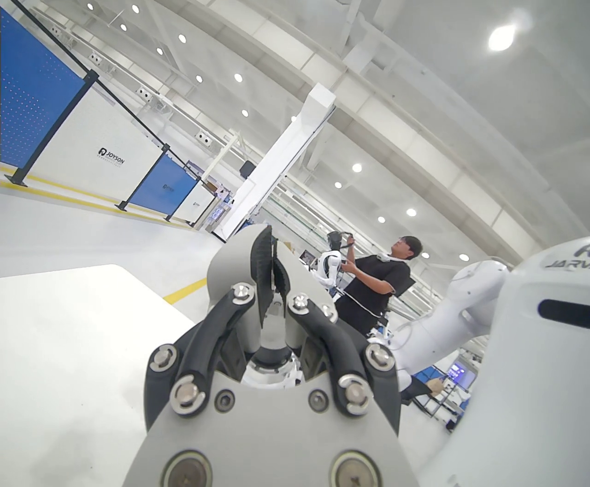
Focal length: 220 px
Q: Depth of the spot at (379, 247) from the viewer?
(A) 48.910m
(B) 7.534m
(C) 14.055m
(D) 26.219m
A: B
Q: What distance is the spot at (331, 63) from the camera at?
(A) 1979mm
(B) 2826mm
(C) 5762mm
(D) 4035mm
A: C
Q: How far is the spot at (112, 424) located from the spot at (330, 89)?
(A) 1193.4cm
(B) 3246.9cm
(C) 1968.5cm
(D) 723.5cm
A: D
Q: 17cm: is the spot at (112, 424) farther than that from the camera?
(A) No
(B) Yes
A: B
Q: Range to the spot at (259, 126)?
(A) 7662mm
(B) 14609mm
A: A
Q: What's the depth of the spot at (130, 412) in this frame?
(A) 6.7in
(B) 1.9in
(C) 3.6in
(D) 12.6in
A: D
